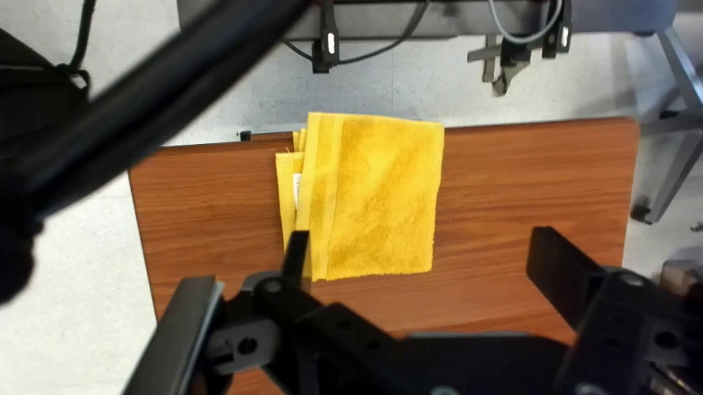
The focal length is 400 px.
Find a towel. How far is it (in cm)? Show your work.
Position in the image: (369, 157)
Endpoints: (352, 276), (361, 115)
Apparent span = sqrt((361 - 352)^2 + (276 - 115)^2) = 161 px
Actual span ≈ 17.1 cm
Depth = focal length * actual span / apparent span = 400 * 17.1 / 161 = 42.5 cm
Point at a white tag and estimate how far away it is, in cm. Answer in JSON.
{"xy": [296, 176], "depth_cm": 40.9}
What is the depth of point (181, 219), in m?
0.43
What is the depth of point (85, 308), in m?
1.17
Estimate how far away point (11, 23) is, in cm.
97.3
